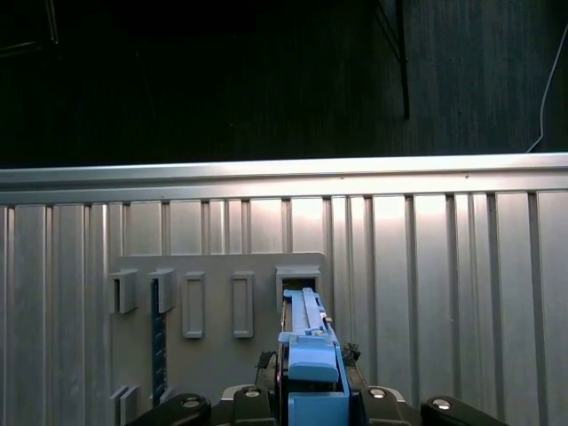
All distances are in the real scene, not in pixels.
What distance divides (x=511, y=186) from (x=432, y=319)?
0.149m

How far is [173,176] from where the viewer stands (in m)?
0.340

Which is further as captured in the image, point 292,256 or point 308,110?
point 308,110

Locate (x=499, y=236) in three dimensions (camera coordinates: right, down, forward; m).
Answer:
(0.207, 0.019, 0.335)

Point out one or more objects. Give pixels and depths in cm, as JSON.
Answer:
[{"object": "disk", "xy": [306, 324], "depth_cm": 18.4}, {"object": "grey fixture plate", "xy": [217, 266], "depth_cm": 32.9}]

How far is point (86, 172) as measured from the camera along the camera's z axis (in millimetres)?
340

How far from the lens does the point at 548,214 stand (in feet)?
1.095

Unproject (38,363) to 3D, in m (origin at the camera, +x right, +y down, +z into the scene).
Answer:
(-0.241, 0.144, 0.341)

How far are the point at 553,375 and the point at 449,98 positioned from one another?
3.215 ft

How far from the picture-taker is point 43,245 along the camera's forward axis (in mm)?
343

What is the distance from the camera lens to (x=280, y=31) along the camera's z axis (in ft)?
3.731

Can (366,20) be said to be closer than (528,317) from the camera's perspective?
No

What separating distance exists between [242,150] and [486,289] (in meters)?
0.906

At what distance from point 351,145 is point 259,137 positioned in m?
0.296

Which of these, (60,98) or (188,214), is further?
(60,98)

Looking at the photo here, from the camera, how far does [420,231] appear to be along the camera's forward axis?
1.105 feet

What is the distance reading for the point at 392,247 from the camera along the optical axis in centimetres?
33.7

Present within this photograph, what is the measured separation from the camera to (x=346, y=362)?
142 millimetres
